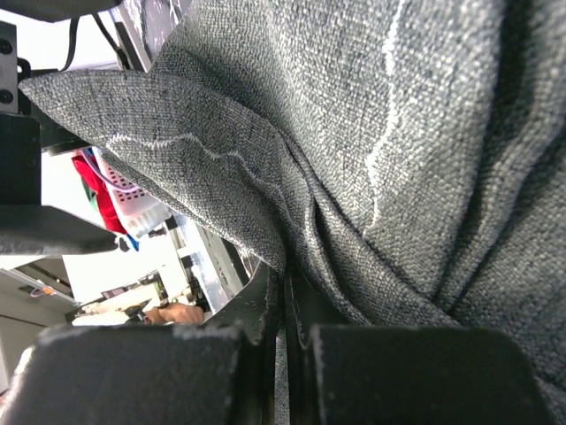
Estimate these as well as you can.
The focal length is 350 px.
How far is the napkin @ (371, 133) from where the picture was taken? 7.8 centimeters from the camera.
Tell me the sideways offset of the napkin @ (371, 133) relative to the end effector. About 2.1 centimeters to the right, I think.
